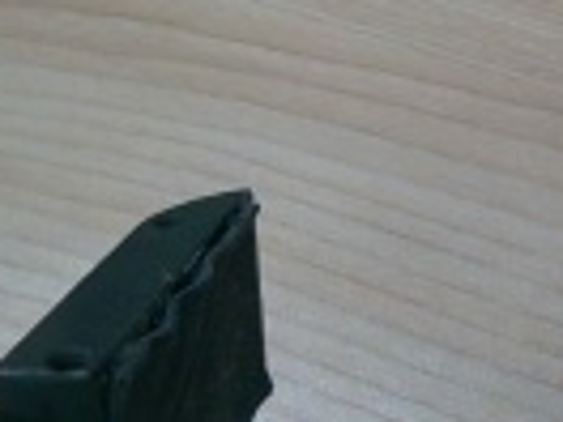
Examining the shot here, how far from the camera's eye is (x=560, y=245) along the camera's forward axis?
156mm

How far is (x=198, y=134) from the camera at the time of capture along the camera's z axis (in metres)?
0.19

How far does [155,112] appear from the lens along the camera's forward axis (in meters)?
0.19

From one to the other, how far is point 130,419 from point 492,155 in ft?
0.37

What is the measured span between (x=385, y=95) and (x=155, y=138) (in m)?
0.04

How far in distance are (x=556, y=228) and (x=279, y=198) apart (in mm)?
51

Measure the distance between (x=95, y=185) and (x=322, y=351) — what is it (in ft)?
0.19

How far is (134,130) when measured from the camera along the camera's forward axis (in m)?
0.19

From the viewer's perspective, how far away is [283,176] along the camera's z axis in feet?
0.58

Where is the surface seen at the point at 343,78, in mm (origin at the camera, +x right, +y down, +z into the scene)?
(13, -27, 189)

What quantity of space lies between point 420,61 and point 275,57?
0.098ft

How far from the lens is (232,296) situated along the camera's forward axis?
94 millimetres

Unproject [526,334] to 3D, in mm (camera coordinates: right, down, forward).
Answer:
(40, 20, 148)

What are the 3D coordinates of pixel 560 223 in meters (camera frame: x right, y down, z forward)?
(0.049, 0.002, 0.158)

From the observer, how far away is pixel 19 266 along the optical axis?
0.582 feet

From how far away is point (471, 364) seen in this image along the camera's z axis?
0.15 m

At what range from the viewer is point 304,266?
0.17 m

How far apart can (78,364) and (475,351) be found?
0.292 ft
